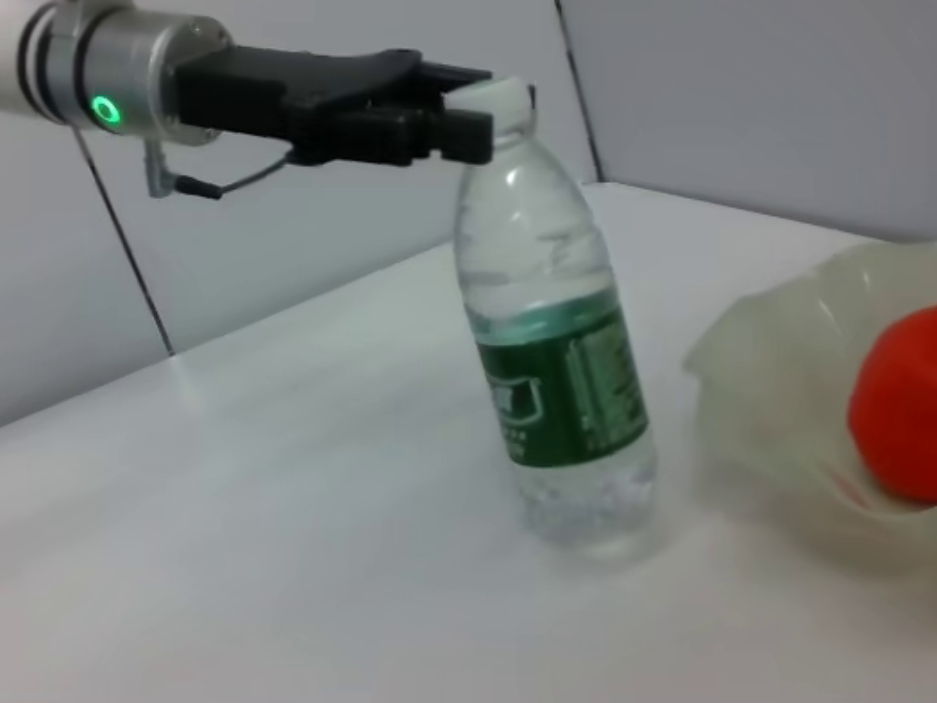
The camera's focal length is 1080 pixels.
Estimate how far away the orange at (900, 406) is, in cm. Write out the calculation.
Actual span ≈ 6.8 cm
Endpoints: (900, 321), (900, 498)
Span in the image = 498 − 321 = 177 px
Depth = focal length × actual span / span in the image = 1080 × 6.8 / 177 = 41.5 cm
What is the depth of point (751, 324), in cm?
48.8
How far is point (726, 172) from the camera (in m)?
0.79
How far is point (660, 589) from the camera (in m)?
0.42
